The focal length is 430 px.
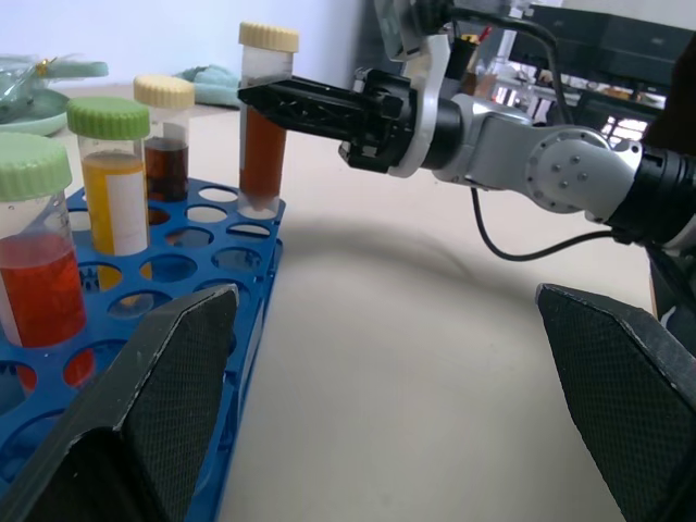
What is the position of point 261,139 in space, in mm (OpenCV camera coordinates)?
(-54, -77, 269)

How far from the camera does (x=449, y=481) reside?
19.8cm

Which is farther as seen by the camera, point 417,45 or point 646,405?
point 417,45

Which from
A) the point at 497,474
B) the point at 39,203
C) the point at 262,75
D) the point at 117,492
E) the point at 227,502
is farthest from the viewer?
the point at 262,75

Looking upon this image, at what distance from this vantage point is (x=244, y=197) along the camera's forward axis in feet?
0.959

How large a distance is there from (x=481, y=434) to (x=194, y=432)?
0.190 meters

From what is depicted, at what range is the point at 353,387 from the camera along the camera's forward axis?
23.6 cm

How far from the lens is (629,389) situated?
69 mm

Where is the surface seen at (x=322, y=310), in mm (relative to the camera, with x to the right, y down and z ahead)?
(-17, 33, 290)

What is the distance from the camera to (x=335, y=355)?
256mm

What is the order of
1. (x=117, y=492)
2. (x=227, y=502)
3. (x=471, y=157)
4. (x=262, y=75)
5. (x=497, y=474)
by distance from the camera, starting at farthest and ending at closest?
1. (x=471, y=157)
2. (x=262, y=75)
3. (x=497, y=474)
4. (x=227, y=502)
5. (x=117, y=492)

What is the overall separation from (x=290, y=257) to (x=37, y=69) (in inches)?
14.03

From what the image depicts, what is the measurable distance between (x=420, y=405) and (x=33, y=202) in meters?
0.198

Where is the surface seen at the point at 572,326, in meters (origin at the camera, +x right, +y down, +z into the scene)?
(0.046, 0.013, 0.087)

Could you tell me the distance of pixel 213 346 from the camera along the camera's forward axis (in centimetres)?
8.7

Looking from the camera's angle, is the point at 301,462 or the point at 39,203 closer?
the point at 39,203

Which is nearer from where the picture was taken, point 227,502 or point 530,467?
point 227,502

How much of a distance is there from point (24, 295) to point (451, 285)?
28.0 centimetres

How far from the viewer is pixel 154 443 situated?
62 millimetres

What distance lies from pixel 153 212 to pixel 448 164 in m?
0.201

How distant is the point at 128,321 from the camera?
0.608 feet

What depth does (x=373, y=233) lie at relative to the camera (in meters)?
0.398

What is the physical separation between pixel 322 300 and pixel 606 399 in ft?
0.764
